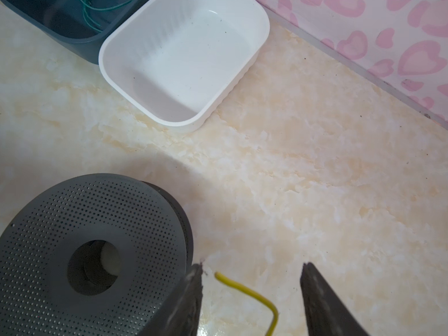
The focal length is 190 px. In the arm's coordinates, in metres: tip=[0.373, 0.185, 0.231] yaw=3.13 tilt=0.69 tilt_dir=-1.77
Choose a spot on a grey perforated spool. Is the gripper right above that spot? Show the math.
Grey perforated spool: pixel (107, 207)
Spot straight below the gripper: (228, 229)
Gap right in the image ≈ -0.146 m
Gap up in the image ≈ 0.032 m
Image right, in the arm's axes = (cos(yaw), sin(yaw)) = (cos(3.13), sin(3.13)) = (-1.000, 0.012)
Image up, in the arm's axes = (-sin(yaw), cos(yaw)) = (-0.012, -1.000)
Move = gap right · image right + gap up · image up = -0.146 · (-1.000, 0.012) + 0.032 · (-0.012, -1.000) = (0.146, -0.034) m
Goal = tip + move = (0.373, 0.185) + (0.146, -0.034) = (0.519, 0.151) m
Length of the move = √(0.146² + (-0.034)²) = 0.150 m
Lined up (within 0.02 m)? 0.150 ≥ 0.02, so no
